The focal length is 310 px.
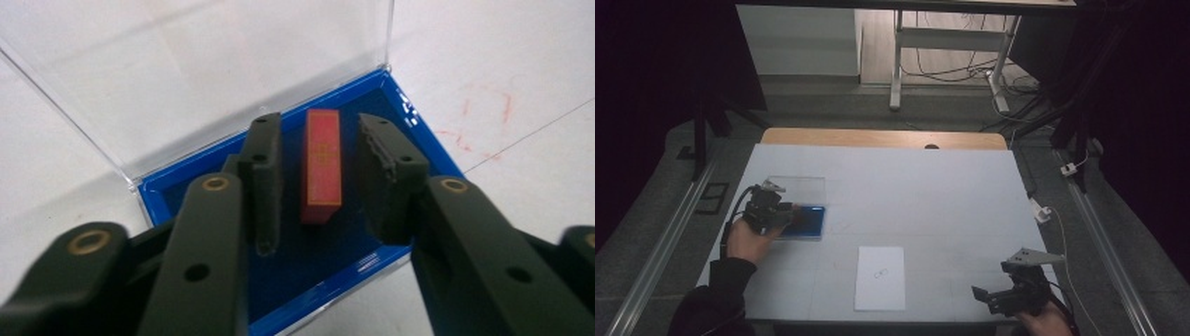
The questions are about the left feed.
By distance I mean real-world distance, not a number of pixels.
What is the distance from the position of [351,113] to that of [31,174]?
0.523 ft

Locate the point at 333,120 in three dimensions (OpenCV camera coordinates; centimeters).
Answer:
(1.3, -1.8, 11.2)

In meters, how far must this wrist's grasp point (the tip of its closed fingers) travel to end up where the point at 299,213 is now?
0.04

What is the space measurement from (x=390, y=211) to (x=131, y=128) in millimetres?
139

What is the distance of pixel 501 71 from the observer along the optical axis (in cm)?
17.8

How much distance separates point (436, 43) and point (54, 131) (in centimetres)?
21.9

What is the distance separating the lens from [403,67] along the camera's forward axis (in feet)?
0.58

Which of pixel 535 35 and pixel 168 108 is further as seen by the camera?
pixel 535 35

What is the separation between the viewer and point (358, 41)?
181 mm

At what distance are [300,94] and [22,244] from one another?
0.15m

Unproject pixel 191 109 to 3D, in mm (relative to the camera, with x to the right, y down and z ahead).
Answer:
(-57, -31, 162)

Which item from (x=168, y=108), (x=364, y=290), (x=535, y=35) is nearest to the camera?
(x=364, y=290)

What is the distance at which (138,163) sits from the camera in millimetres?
152

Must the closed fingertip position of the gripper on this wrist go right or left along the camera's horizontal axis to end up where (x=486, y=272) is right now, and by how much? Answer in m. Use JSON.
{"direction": "right", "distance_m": 0.029}

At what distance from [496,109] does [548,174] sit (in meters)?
0.04

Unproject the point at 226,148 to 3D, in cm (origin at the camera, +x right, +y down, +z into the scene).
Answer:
(-3.2, -0.9, 13.8)

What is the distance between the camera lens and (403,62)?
0.583 feet

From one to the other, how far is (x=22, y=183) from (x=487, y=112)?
0.24 metres

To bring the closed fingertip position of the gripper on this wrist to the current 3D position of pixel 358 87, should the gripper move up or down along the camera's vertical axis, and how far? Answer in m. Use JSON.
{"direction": "up", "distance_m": 0.035}

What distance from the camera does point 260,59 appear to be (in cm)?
17.5

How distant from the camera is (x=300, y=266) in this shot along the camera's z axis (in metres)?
0.12

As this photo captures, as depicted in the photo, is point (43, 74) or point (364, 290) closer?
point (364, 290)

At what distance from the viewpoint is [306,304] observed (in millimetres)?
120

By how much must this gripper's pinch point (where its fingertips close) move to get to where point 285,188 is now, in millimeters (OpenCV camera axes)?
(-10, 14, 28)

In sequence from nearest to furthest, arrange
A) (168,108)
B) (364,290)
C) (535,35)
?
1. (364,290)
2. (168,108)
3. (535,35)

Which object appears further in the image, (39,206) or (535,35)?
(535,35)

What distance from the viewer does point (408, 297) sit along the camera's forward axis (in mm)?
136
